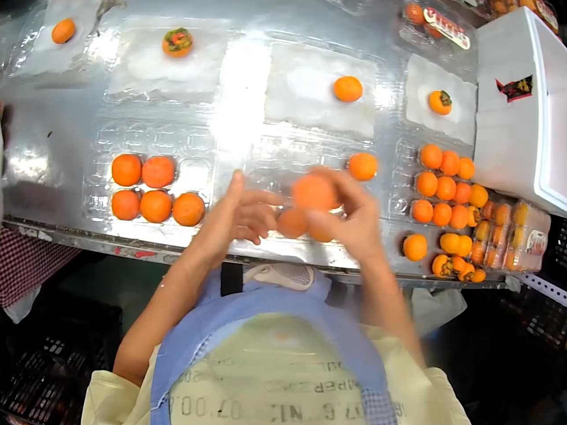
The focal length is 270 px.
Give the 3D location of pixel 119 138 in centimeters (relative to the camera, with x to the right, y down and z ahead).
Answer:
(-26.4, -12.4, 37.2)

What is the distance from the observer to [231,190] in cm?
30.4

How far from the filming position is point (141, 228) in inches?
16.21

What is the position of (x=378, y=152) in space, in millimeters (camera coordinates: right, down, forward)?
(173, -112, 475)

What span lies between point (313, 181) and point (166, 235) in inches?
10.61

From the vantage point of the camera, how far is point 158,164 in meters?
0.367

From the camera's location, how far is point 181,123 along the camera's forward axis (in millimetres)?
399

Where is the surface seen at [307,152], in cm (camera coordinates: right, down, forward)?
(3.9, -9.9, 44.8)

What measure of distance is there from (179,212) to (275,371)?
268 mm

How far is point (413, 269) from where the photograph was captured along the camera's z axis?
1.708 feet

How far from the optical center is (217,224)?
0.961 ft

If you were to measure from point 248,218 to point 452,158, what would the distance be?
414mm

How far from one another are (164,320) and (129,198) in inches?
7.70

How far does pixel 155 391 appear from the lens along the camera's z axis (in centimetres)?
17.1

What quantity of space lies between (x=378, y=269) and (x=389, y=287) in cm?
3.0

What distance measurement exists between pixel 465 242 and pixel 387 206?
0.740 feet

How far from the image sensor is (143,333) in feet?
0.931

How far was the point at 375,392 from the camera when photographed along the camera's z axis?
0.581ft
